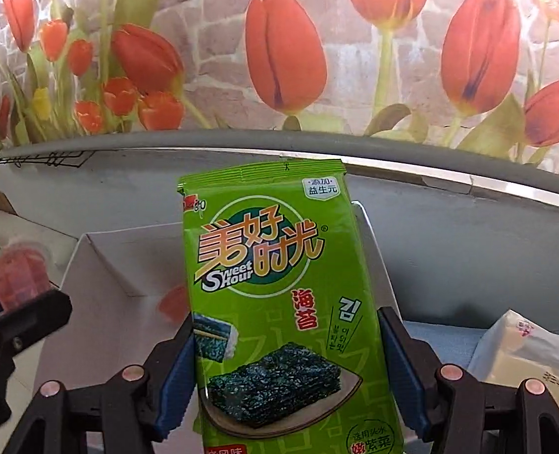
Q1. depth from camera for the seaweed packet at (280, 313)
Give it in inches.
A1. It's about 4.1 inches away.

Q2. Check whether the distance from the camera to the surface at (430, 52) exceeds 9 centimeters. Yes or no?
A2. yes

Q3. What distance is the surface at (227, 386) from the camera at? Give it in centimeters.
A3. Looks like 9.2 centimeters.

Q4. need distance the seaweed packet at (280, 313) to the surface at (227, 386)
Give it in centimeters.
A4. Estimated: 3.2 centimeters.

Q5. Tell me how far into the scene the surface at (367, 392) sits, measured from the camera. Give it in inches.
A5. The camera is 3.6 inches from the surface at (367, 392).

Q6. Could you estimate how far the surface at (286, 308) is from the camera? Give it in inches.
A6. It's about 4.2 inches away.

